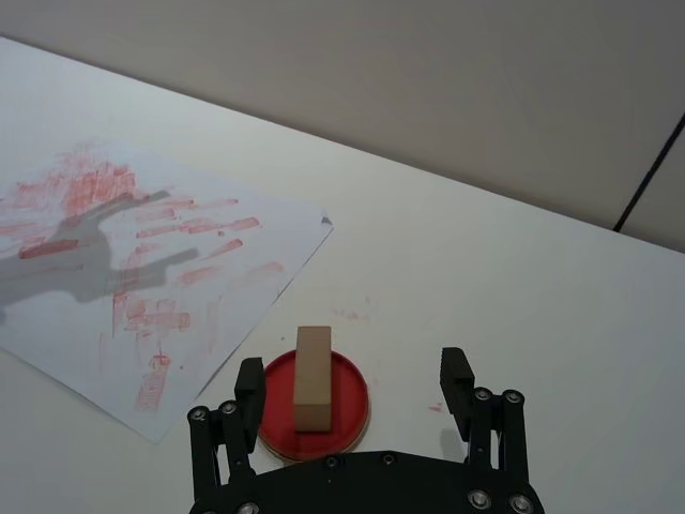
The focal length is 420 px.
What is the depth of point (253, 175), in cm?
39.1
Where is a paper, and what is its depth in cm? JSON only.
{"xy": [75, 252], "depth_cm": 32.3}
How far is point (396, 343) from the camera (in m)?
0.27
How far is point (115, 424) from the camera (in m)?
0.23
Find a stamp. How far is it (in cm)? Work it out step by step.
Location: (313, 377)
Opposite edges: (312, 326), (312, 432)
Apparent size = 432 - 326 = 106 px
Physical size ≈ 5.5 cm
Depth = focal length × physical size / apparent size = 420 × 5.5 / 106 = 21.8 cm
